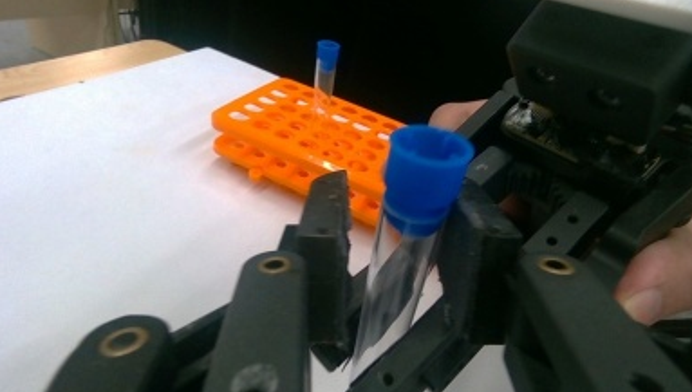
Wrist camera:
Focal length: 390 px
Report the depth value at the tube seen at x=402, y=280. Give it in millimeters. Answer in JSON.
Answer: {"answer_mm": 91}
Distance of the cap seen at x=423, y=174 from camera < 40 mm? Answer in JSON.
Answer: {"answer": false}
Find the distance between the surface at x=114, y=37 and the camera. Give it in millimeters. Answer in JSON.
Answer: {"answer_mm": 1575}
